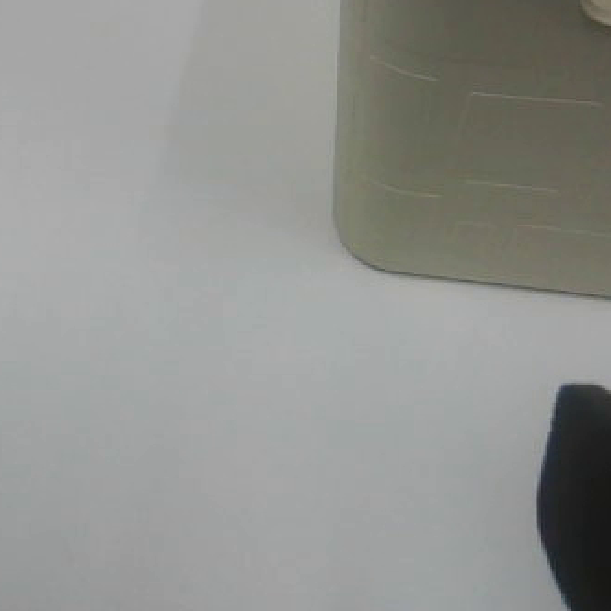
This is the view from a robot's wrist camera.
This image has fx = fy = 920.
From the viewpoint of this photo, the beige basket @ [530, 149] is 13.7 in away.
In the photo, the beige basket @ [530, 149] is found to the right of the gripper.
